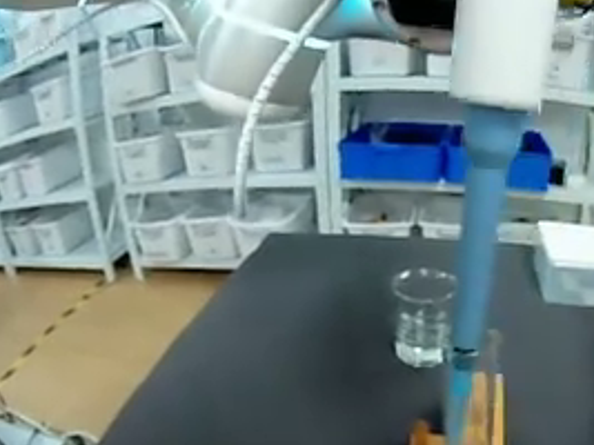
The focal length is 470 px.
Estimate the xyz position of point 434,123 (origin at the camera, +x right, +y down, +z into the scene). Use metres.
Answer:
(0.677, -0.527, 2.329)

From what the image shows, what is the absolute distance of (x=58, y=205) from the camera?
3063mm

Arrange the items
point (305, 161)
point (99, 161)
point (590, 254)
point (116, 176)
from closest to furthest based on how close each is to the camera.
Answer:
point (590, 254), point (305, 161), point (116, 176), point (99, 161)

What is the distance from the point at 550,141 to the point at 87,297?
2.609m

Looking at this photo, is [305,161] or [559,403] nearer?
[559,403]

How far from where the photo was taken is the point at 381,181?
190.8 centimetres

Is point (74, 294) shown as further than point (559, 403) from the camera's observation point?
Yes

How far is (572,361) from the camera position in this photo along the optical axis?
413mm

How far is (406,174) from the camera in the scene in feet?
6.068

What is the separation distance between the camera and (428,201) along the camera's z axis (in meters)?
2.153

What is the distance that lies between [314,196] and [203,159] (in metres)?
0.585

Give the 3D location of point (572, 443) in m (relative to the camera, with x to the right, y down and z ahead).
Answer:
(0.226, 0.182, 0.311)

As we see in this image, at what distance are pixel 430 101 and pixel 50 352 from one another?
2.243 meters

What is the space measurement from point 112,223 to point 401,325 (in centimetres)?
259.3

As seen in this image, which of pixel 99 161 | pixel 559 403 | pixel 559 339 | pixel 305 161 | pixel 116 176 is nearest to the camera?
pixel 559 403

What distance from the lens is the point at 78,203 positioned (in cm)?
300.8

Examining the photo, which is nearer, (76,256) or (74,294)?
(74,294)

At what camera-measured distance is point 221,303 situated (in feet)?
2.055

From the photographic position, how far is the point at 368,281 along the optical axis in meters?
0.632

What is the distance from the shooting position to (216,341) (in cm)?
54.3

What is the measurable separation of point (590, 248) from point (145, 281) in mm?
2387

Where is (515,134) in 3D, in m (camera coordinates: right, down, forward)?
(0.055, -0.025, 0.113)

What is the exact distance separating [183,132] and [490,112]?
220.8 centimetres
